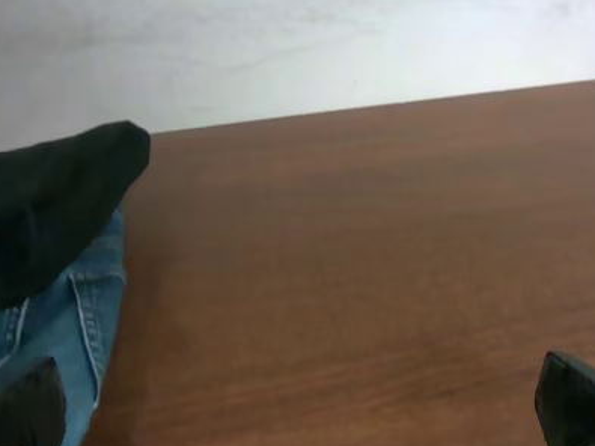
The denim located at (64, 321) lies roughly 10.1 inches from the fingertips.
